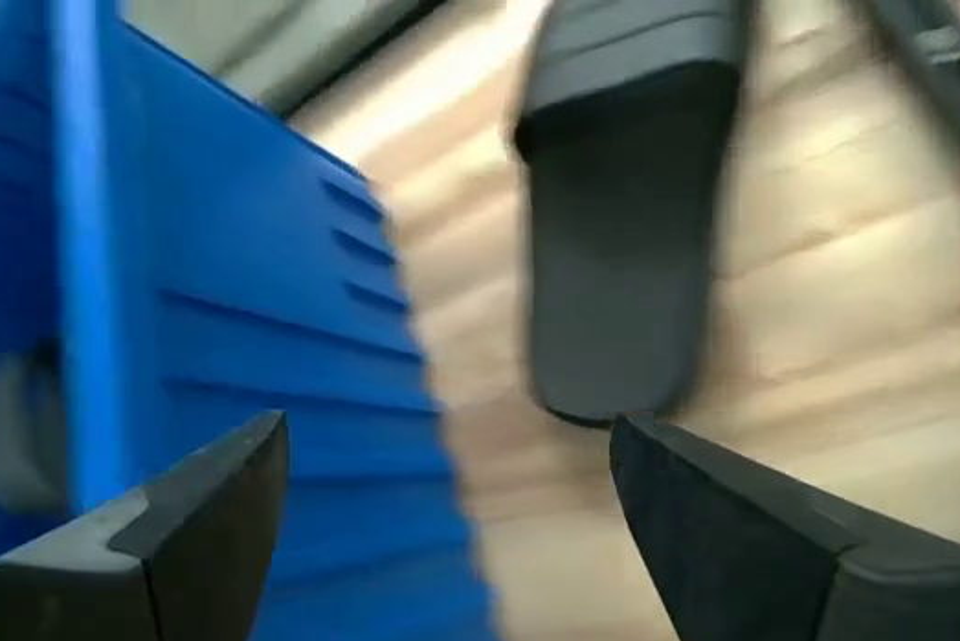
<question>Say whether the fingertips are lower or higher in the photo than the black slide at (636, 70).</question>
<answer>lower</answer>
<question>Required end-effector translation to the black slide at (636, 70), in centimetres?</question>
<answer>right: 8.1 cm, up: 7.0 cm, forward: 15.9 cm</answer>
